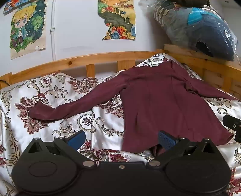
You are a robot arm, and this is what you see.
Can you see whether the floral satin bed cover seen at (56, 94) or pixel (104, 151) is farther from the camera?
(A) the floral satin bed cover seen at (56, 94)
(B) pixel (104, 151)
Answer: (A)
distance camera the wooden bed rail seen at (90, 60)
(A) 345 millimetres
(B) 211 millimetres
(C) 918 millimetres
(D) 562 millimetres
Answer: (D)
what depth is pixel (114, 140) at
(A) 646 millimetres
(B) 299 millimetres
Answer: (B)
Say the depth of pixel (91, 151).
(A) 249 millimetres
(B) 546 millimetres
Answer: (A)
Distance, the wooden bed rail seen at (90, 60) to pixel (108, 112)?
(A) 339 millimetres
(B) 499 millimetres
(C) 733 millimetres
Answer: (A)
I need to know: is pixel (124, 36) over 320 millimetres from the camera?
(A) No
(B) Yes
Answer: (B)
